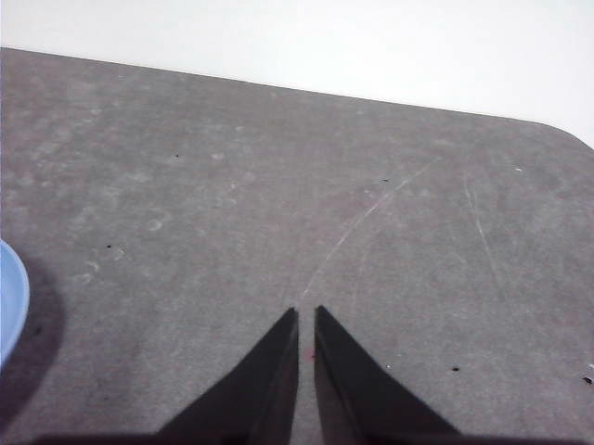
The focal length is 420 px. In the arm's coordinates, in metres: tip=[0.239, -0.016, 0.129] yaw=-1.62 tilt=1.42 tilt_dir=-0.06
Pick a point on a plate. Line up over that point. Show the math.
Plate: at (12, 301)
Where the gripper would land: below the picture
Gap right in the picture ≈ -0.157 m
Gap up in the picture ≈ 0.088 m
Picture right, in the arm's axes = (cos(yaw), sin(yaw)) = (cos(-1.62), sin(-1.62)) = (-0.049, -0.999)
Picture up, in the arm's axes = (-sin(yaw), cos(yaw)) = (0.999, -0.049)
Move = gap right × picture right + gap up × picture up = -0.157 × (-0.049, -0.999) + 0.088 × (0.999, -0.049) = (0.096, 0.153) m
New position = tip + move = (0.239, -0.016) + (0.096, 0.153) = (0.335, 0.137) m
Distance to move = √(0.096² + 0.153²) = 0.181 m
Lined up already (within 0.02 m)? 0.181 ≥ 0.02, so no
